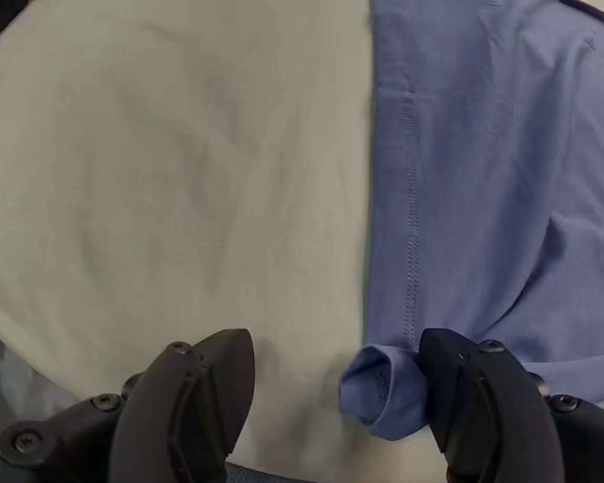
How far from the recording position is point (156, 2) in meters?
0.20

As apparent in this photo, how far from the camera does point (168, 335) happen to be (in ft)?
0.43

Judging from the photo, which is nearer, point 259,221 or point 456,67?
point 259,221

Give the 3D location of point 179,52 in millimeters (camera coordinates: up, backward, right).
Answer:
(130, -173, -92)

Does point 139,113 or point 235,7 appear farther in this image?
point 235,7

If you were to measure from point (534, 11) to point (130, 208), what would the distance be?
0.39 metres

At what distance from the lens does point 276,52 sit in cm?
16.4

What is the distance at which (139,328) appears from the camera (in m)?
0.13

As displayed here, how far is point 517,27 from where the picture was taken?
0.17 metres

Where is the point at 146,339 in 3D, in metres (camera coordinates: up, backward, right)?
(-0.049, -0.131, -0.076)

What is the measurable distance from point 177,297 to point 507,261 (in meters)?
0.18

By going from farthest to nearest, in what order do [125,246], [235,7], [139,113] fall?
[235,7] → [139,113] → [125,246]

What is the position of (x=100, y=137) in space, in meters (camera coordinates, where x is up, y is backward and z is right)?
(0.061, -0.157, -0.132)

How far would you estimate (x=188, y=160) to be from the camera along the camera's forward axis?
146mm

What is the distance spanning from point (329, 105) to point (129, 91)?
0.456 feet

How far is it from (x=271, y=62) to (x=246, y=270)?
126 millimetres

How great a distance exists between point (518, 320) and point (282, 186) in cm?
16.1

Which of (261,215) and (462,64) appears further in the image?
(462,64)

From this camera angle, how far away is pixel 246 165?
0.470 ft

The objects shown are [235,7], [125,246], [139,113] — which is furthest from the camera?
[235,7]

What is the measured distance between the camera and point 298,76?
0.16 meters

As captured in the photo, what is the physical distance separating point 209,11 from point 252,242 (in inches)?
7.86

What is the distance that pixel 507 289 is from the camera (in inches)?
5.86
